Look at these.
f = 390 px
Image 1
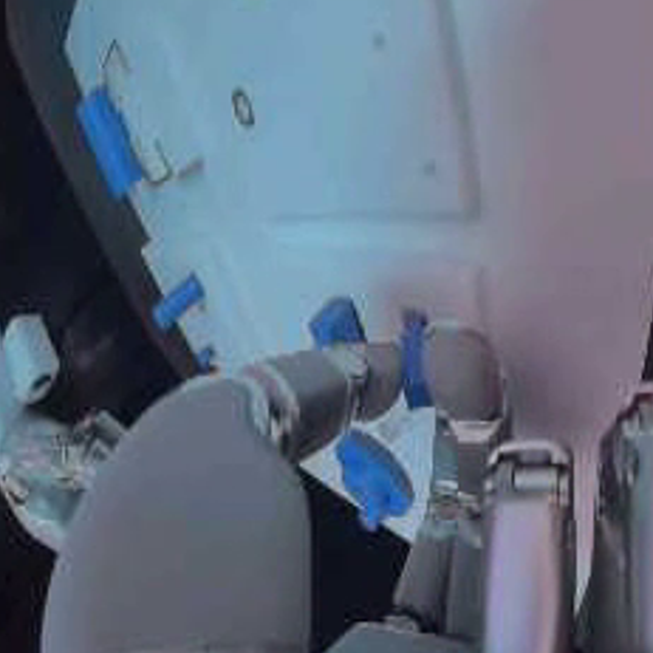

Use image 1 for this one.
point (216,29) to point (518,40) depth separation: 6 centimeters
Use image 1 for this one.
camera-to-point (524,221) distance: 9 centimeters
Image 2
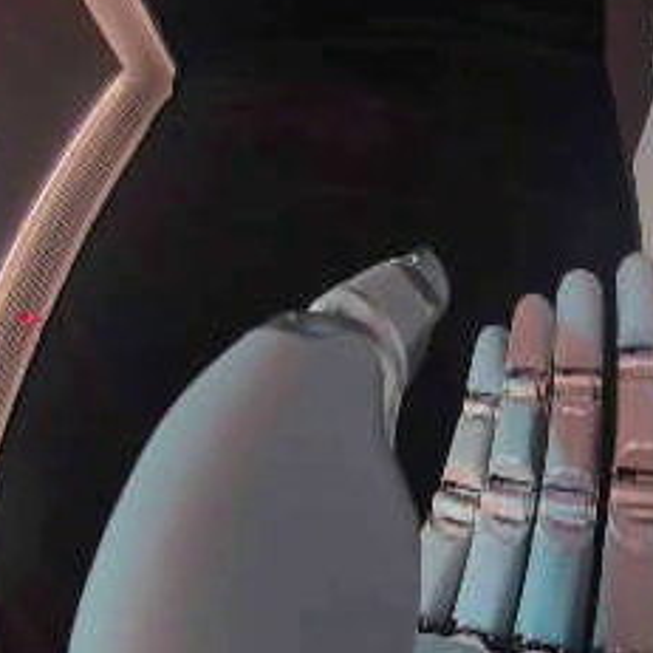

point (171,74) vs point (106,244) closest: point (106,244)
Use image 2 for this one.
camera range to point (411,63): 109 centimeters
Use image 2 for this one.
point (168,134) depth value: 151 centimeters
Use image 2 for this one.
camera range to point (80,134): 144 centimeters
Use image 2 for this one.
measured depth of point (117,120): 156 centimeters
